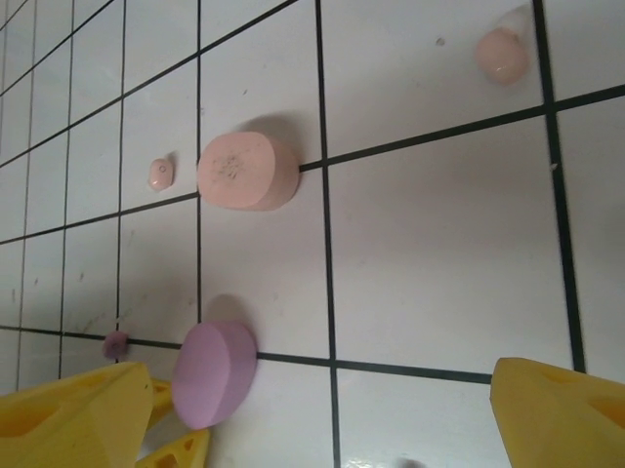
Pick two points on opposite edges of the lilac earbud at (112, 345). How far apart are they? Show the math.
Physical size ≈ 1.7 cm
Endpoints: (104, 343), (128, 349)
Size in the image = √((128 - 104)² + (349 - 343)²) = 25 px
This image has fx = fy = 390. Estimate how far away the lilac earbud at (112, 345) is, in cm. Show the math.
Distance = focal length × physical size / size in the image = 390 × 1.7 / 25 = 26.5 cm
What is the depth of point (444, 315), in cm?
15.8
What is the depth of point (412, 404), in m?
0.163
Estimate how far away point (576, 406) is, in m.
0.066
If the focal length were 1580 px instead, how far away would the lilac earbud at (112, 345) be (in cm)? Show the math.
Distance = focal length × physical size / size in the image = 1580 × 1.7 / 25 = 107.4 cm
